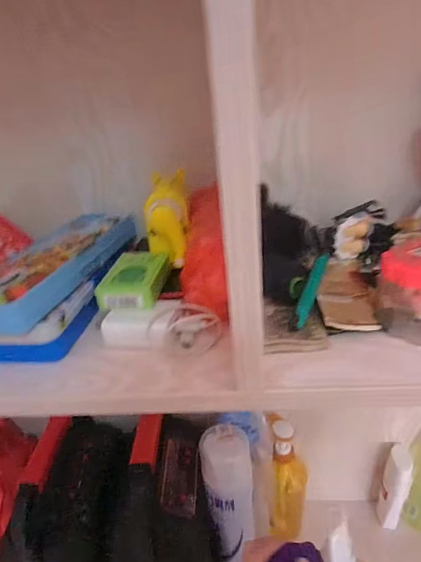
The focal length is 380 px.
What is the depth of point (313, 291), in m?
0.318
